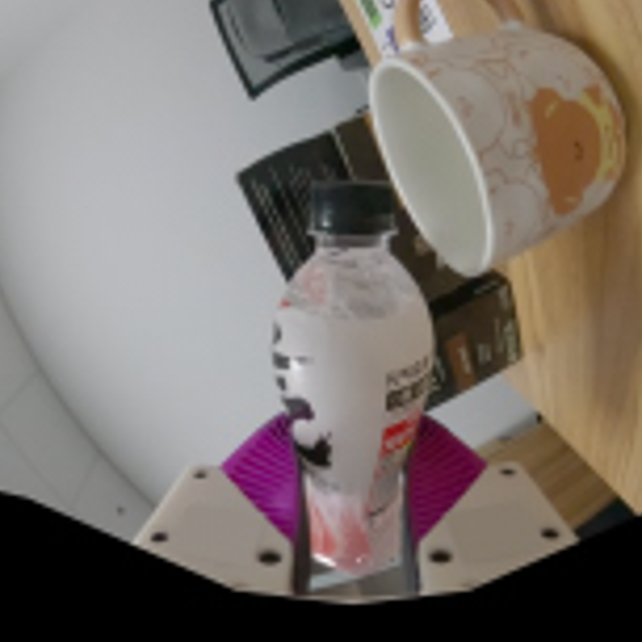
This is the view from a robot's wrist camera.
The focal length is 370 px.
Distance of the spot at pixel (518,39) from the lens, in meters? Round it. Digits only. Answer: 0.08
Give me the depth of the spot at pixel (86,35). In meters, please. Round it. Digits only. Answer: 1.00
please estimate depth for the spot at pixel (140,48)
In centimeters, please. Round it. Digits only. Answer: 109
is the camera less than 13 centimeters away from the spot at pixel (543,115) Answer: Yes
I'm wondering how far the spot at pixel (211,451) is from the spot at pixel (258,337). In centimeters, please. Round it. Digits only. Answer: 76
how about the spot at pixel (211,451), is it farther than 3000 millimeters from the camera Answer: No
